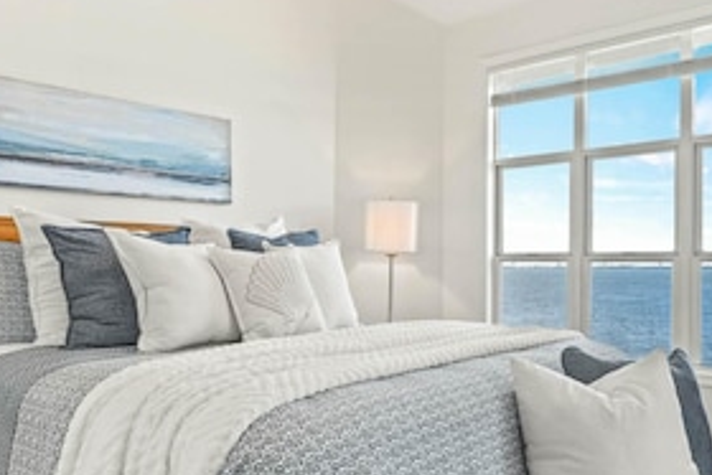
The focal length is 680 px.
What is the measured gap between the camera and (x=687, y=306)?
12.5 ft

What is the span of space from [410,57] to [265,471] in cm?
410

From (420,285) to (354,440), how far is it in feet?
11.7

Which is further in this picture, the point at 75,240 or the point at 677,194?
the point at 677,194

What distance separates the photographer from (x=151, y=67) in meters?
3.45

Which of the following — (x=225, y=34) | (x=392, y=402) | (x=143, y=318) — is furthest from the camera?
(x=225, y=34)

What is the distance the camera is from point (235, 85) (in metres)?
3.86

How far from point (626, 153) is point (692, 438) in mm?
2534

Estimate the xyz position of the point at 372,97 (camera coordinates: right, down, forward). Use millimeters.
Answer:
(102, -908, 4661)

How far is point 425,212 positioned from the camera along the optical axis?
4.75 m

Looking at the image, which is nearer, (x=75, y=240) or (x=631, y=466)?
(x=631, y=466)

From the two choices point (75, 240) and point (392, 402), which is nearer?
point (392, 402)

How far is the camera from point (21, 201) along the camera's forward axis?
2931 mm

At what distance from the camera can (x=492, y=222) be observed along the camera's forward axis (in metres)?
4.63

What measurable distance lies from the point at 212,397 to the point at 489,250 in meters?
3.55

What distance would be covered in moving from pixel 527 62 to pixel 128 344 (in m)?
3.25

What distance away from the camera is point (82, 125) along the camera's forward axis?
312cm

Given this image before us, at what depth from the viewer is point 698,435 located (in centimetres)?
186

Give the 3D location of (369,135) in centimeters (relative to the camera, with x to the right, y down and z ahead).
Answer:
(9, -65, 462)

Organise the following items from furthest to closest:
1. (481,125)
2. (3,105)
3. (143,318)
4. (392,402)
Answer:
1. (481,125)
2. (3,105)
3. (143,318)
4. (392,402)

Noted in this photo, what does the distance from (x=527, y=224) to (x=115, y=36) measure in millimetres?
2697

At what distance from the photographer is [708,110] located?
381 centimetres

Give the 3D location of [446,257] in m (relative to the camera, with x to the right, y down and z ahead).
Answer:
(0.62, 0.16, 4.76)
